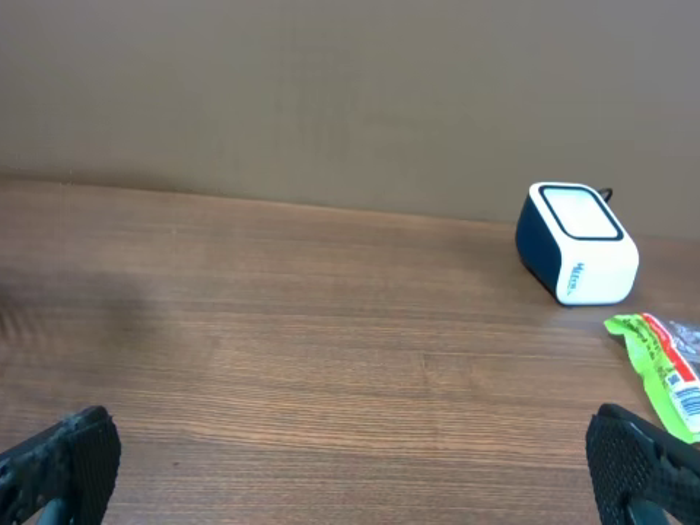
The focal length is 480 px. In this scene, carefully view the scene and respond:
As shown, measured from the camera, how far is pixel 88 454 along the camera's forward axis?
0.282ft

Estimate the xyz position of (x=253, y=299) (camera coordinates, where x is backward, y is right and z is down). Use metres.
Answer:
(-0.424, -0.087, 0.033)

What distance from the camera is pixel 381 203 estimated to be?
0.62 m

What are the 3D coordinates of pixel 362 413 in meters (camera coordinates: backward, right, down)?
(-0.323, 0.008, 0.103)

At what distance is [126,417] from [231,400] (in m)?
0.07

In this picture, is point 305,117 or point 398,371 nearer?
point 398,371

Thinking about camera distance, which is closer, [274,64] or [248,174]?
[274,64]

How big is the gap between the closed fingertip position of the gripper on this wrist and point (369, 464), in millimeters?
214

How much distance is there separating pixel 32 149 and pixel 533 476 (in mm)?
651

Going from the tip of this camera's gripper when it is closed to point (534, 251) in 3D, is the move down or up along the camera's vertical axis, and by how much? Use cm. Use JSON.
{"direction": "up", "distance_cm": 4.6}

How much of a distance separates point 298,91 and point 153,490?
1.435ft

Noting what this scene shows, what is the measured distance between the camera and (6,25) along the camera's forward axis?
0.52 metres

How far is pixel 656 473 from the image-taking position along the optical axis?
0.241 feet

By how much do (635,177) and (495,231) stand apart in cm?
19.3

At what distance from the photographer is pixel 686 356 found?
363 mm

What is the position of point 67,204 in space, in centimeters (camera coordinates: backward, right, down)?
(-55.0, -32.8, -6.7)

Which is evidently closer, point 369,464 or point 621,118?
point 369,464

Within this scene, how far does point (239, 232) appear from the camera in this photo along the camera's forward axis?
53.2 centimetres

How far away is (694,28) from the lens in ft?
1.67

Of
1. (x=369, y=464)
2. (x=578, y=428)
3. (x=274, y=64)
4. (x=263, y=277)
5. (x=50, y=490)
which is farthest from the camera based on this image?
(x=274, y=64)

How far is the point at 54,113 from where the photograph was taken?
566mm

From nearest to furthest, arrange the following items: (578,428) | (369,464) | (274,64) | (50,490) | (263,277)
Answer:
(50,490) → (369,464) → (578,428) → (263,277) → (274,64)

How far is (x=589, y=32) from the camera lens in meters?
0.51

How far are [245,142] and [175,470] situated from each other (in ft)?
1.34

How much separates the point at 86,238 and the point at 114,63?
20.6 cm

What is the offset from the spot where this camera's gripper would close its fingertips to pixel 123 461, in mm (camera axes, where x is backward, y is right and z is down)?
(-179, -132, 82)

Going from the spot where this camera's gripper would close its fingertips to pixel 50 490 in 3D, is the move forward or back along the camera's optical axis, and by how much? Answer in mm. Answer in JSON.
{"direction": "back", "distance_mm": 19}
